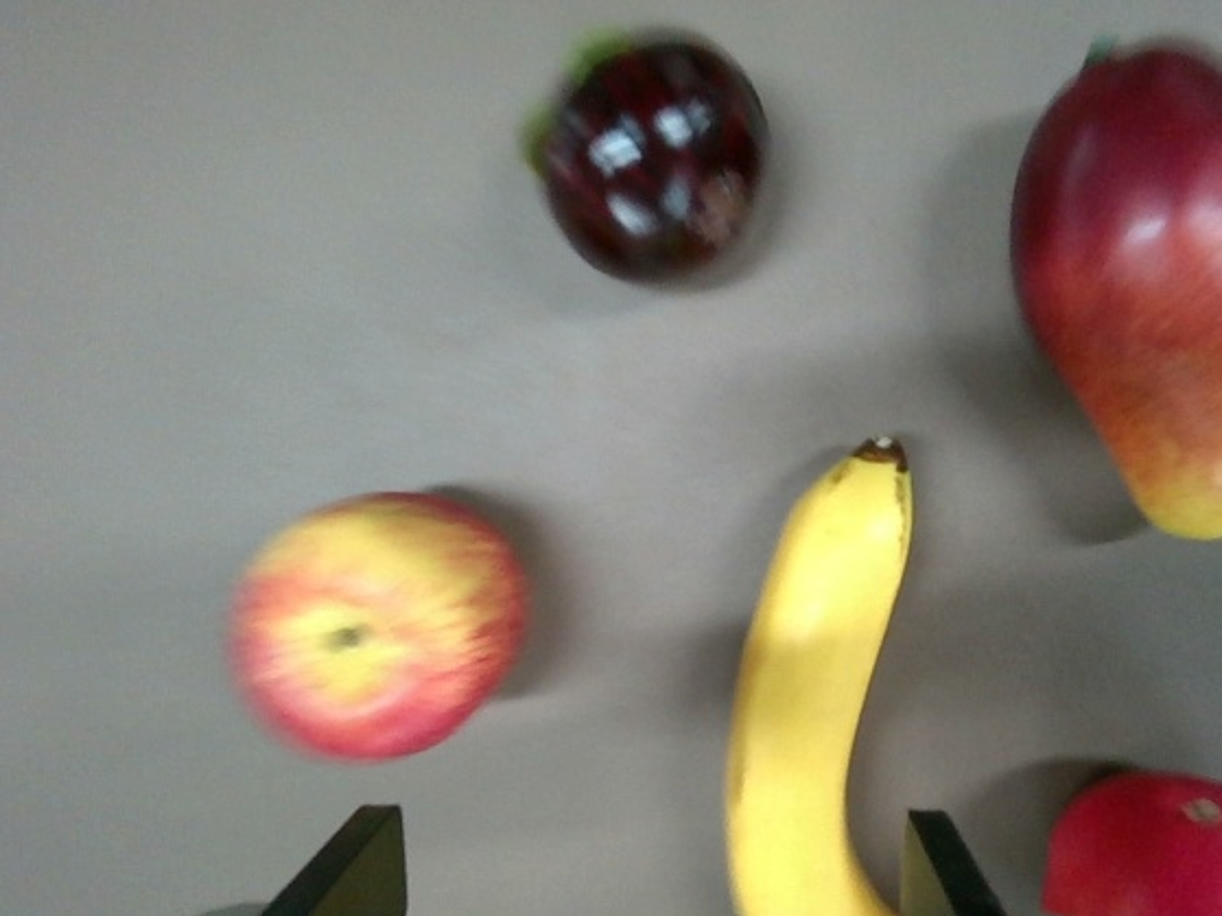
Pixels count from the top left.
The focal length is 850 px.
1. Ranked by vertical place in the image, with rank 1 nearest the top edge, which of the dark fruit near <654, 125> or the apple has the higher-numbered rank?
The apple.
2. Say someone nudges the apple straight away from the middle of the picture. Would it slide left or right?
Left.
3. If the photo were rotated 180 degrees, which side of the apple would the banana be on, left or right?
Left.
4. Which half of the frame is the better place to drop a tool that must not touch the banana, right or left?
Left.
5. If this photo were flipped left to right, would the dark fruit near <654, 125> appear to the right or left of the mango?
Right.
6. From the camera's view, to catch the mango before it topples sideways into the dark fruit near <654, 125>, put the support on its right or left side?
Left.
